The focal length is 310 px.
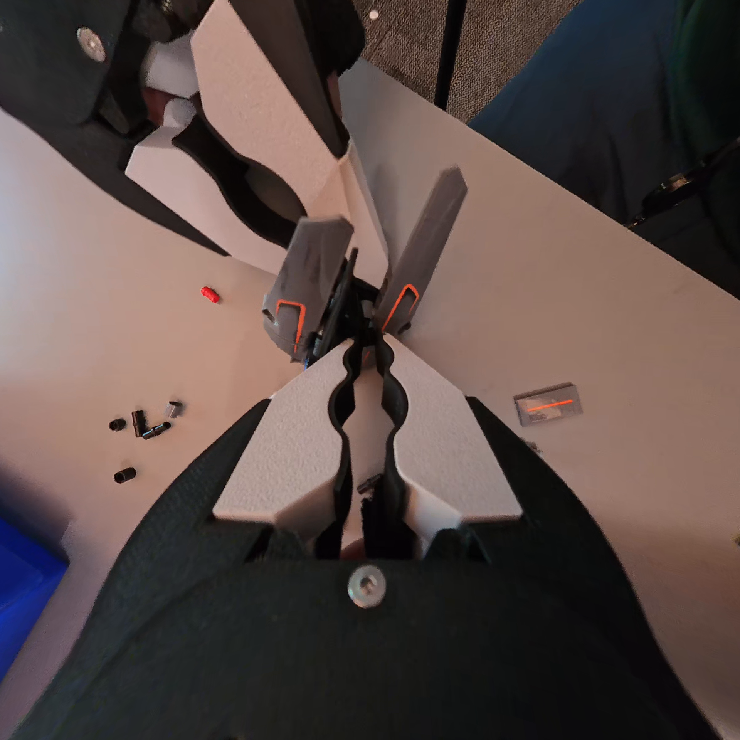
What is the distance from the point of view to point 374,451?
0.181 meters

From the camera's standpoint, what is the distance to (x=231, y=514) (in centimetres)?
6.3

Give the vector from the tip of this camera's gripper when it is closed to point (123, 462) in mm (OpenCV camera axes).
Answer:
(-155, 73, 43)

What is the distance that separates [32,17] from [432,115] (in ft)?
0.539

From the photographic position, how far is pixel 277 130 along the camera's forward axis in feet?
0.294

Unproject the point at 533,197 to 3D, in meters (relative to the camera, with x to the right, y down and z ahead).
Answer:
(0.090, -0.095, 0.170)

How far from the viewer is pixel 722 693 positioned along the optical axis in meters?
0.166

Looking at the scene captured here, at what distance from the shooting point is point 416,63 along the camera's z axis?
35.07 inches

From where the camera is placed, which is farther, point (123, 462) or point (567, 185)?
point (567, 185)

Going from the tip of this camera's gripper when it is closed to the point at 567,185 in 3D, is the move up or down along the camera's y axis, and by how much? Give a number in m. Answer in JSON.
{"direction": "up", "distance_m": 0.146}

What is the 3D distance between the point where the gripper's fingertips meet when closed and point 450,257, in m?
0.070

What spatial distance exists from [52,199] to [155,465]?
0.585 ft

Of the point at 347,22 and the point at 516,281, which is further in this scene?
the point at 516,281

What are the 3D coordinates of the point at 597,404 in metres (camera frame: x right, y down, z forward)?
(0.124, 0.019, 0.170)

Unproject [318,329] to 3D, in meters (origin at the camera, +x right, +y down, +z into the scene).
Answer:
(-0.022, -0.017, 0.132)

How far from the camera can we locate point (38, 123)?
0.094 m

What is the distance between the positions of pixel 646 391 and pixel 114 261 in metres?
0.318

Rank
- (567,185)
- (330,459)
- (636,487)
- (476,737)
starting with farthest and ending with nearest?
1. (567,185)
2. (636,487)
3. (330,459)
4. (476,737)

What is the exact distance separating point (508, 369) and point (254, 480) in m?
0.149

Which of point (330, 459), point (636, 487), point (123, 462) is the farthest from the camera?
point (123, 462)

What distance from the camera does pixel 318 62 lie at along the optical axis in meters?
0.079

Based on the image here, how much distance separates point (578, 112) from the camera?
261 millimetres

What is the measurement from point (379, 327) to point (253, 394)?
92mm

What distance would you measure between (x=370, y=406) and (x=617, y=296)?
0.147 meters

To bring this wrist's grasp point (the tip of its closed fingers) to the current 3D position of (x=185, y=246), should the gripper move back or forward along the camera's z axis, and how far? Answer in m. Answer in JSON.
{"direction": "forward", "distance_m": 0.036}

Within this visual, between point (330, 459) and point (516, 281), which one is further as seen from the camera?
point (516, 281)

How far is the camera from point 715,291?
0.535 feet
